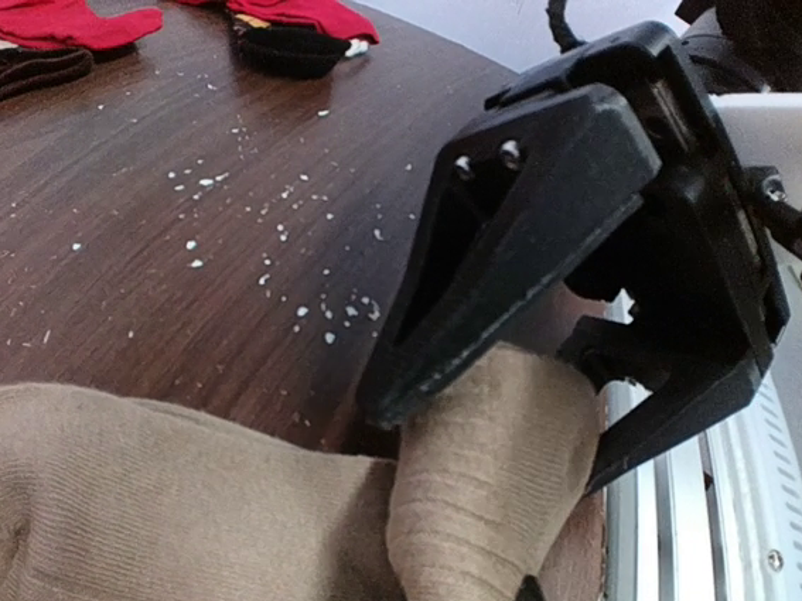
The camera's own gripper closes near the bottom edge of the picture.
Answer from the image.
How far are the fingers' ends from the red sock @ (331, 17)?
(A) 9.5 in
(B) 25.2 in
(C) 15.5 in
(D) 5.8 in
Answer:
C
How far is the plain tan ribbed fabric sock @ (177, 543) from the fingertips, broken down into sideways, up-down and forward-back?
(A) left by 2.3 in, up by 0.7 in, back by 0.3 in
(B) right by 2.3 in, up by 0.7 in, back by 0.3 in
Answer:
A
